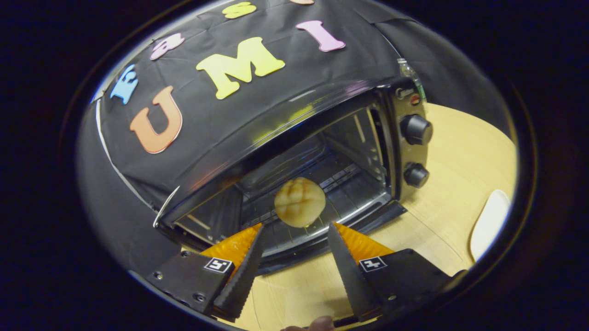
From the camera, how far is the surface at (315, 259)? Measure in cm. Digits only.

18.8

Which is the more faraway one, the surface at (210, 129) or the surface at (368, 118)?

surface at (210, 129)

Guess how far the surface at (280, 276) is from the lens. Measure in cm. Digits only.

18.0

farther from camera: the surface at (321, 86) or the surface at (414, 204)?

surface at (321, 86)

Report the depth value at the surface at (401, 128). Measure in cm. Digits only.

11.3

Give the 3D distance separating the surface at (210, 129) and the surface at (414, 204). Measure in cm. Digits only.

69.8

